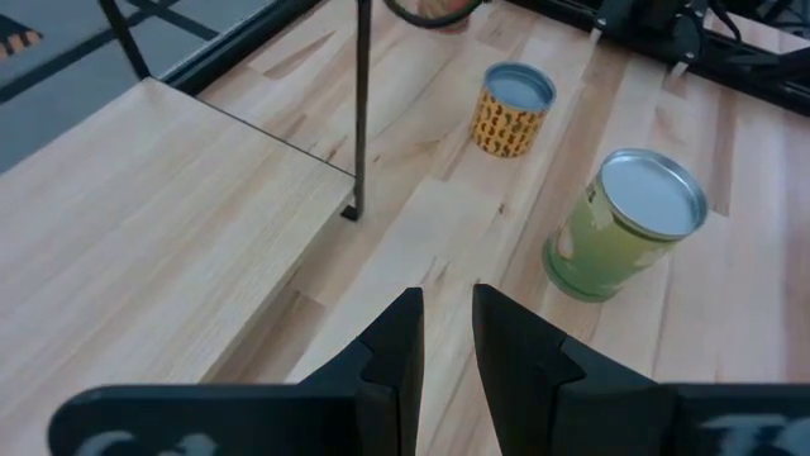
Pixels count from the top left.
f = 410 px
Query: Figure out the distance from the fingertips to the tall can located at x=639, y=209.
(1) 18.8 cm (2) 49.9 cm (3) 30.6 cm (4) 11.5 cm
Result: 1
